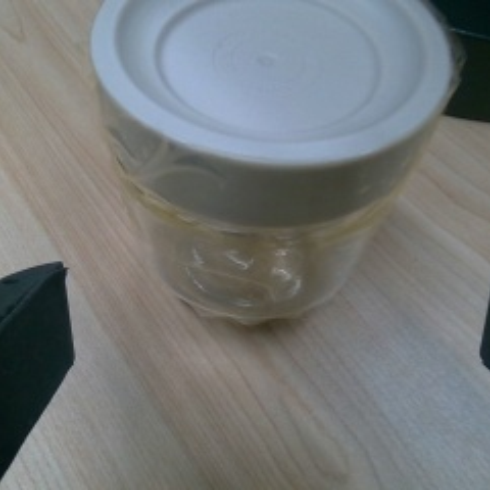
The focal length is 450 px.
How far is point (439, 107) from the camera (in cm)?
8.8
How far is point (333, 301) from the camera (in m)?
0.162
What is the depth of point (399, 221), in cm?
18.1
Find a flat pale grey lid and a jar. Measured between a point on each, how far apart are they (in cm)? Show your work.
Flat pale grey lid: pixel (272, 76), depth ~ 9.8 cm
Jar: pixel (266, 166), depth ~ 7.9 cm
Difference across the image ~ 2.3 cm
Depth difference = 9.8 - 7.9 = 1.9 cm
Distance = sqrt(difference across the image**2 + depth difference**2) = sqrt(2.3**2 + 1.9**2) = 3.0 cm
